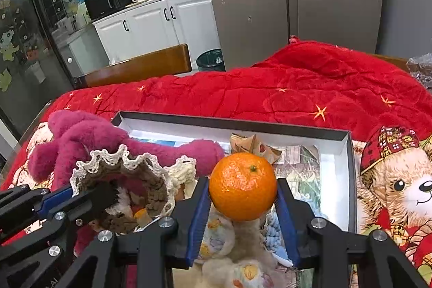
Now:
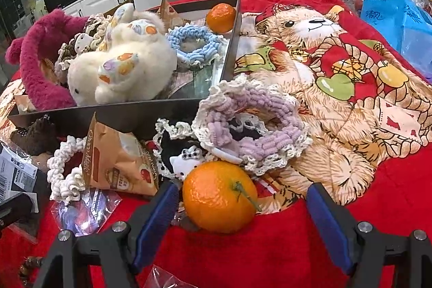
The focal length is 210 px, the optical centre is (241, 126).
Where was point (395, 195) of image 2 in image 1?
out of view
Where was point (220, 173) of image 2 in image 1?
out of view
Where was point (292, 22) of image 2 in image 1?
[402, 183]
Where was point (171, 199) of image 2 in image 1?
out of view
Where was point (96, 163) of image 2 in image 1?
out of view
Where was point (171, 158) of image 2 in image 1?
out of view
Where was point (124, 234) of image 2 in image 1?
on the gripper
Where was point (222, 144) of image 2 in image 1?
out of view
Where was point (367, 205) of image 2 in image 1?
out of view
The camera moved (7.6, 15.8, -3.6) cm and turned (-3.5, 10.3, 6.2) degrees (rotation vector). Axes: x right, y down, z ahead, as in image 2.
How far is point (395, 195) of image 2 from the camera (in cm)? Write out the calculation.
Same point in image 1: out of view, so can't triangulate
Depth ≈ 10.4 cm
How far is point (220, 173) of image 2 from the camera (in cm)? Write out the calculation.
Same point in image 1: out of view, so can't triangulate
Depth ≈ 9.8 cm
